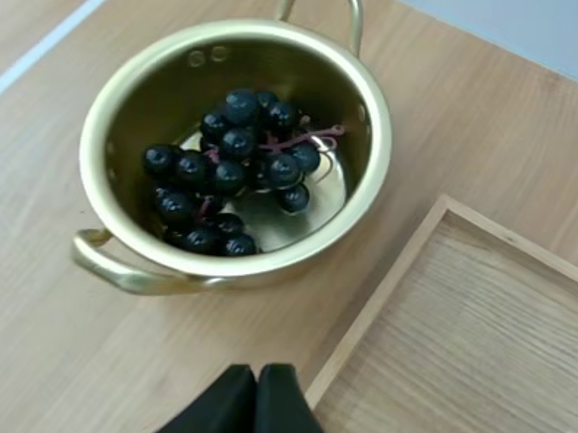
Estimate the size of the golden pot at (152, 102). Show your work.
Physical span ≈ 16.0 cm
Edges: (99, 217), (376, 84)
Span in the image = sqrt((376 - 99)^2 + (217 - 84)^2) = 307 px
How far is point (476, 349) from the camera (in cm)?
30.9
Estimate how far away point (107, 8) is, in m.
0.44
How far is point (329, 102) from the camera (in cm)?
33.5
